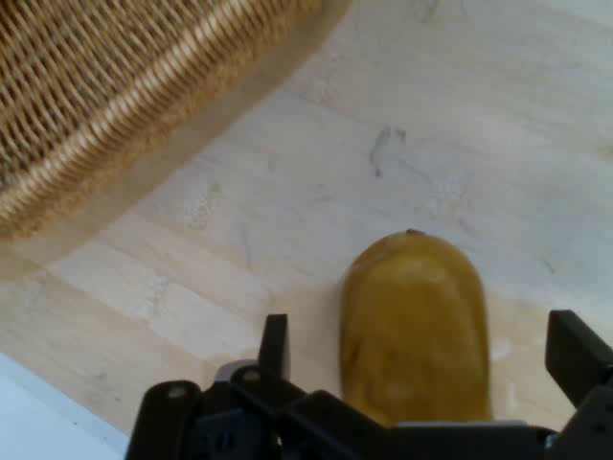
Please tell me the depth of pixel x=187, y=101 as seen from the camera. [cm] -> 21.1 centimetres.
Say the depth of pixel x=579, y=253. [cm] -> 22.3 centimetres.
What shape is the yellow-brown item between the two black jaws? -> It is oblong with a rounded end.
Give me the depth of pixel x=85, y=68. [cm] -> 27.2 centimetres.
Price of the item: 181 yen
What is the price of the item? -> The item's price is 181 yen.
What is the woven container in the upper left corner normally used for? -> It is normally used for holding or carrying things.
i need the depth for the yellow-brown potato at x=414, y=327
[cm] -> 18.8 centimetres.
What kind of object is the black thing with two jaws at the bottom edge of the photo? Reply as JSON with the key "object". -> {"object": "gripper"}
